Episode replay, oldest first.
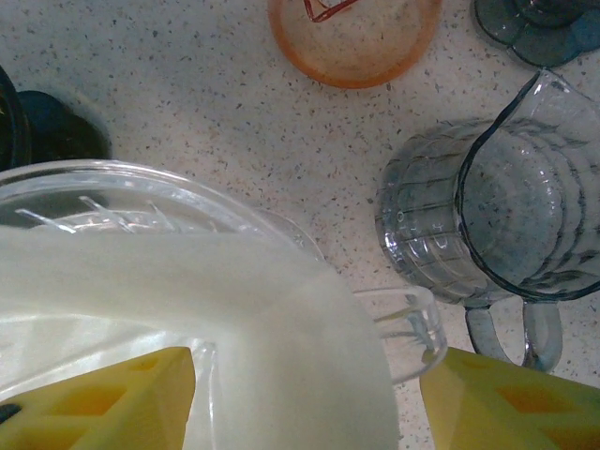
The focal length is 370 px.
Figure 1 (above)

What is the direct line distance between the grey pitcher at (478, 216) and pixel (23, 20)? Just about 12.7 in.
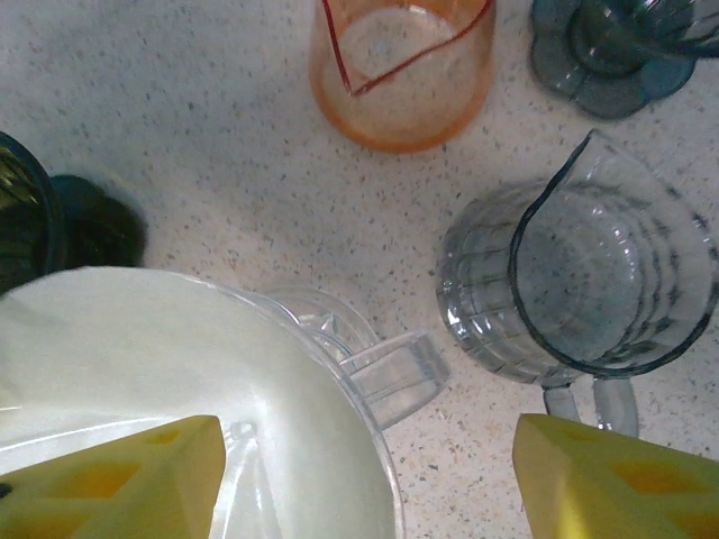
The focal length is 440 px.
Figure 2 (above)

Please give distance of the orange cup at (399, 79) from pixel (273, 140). 3.3 in or so.
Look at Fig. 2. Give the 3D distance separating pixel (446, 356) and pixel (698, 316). Best guess: 4.9 in.
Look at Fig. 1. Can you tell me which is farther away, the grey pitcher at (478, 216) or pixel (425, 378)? My answer is the grey pitcher at (478, 216).
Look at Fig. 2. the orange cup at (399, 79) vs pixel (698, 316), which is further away The orange cup at (399, 79), I'd say.
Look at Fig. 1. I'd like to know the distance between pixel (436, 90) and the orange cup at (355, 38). Looks like 2.4 in.
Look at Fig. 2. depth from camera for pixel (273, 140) Close to 10.4 in.
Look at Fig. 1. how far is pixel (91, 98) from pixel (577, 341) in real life Around 13.9 in.
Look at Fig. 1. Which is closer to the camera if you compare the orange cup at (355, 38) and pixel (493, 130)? Looks like pixel (493, 130).
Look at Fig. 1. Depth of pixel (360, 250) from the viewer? About 9.3 in from the camera.
